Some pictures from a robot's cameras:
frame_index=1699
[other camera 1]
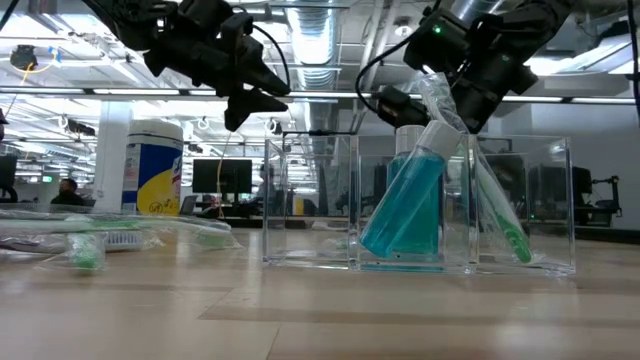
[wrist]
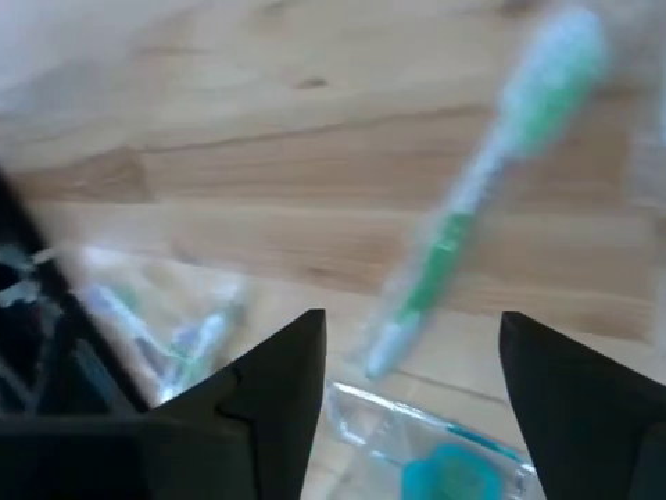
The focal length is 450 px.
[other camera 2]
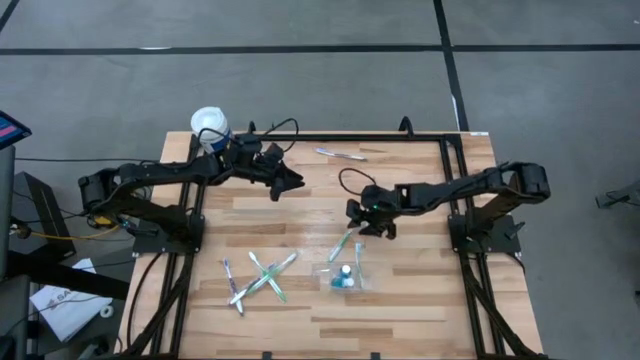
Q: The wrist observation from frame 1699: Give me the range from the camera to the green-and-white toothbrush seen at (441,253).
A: 16.4 centimetres
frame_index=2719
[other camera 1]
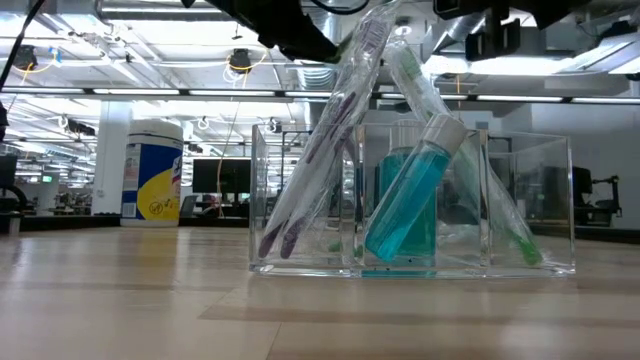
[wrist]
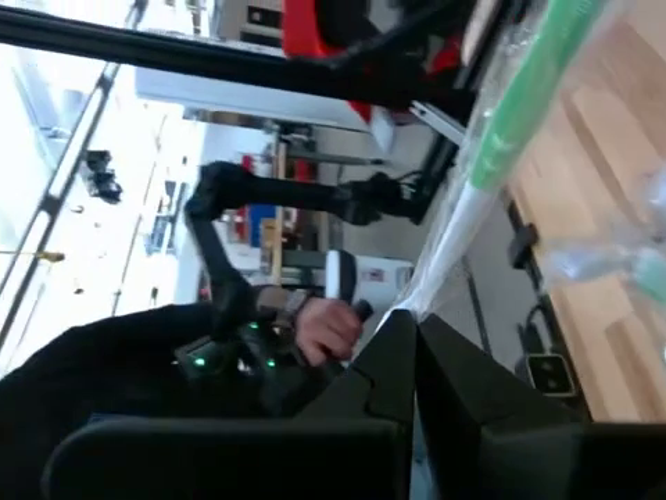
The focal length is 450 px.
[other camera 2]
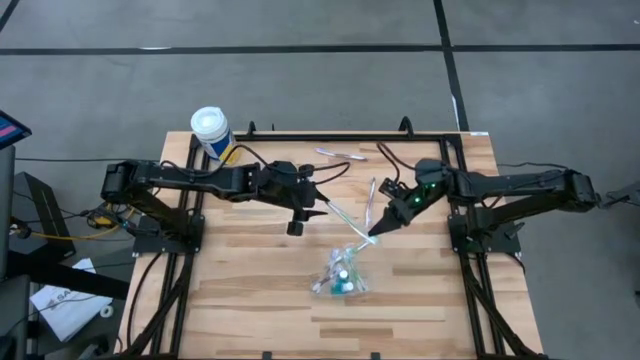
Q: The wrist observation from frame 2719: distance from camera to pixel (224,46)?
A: 61.7 centimetres
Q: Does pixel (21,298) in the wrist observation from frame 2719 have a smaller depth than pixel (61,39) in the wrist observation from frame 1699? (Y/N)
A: N
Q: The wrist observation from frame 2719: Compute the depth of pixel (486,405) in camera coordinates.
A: 6.1 centimetres
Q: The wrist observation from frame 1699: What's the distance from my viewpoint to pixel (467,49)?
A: 12.1 centimetres
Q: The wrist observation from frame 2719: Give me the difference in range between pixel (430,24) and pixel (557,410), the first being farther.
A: 50.9 centimetres
